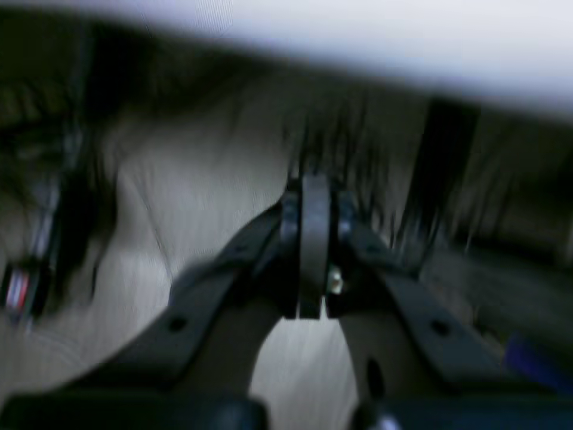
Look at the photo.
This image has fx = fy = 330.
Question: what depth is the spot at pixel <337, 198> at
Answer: The camera is 98 millimetres from the spot at pixel <337, 198>.

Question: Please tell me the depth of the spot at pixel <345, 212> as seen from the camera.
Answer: That's 96 millimetres.

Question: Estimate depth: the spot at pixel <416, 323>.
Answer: The spot at pixel <416, 323> sits about 61 millimetres away.

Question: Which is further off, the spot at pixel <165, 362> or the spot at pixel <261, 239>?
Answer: That would be the spot at pixel <261, 239>.

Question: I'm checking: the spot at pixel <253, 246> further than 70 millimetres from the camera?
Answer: yes

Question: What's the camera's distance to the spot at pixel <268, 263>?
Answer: Depth: 87 millimetres.

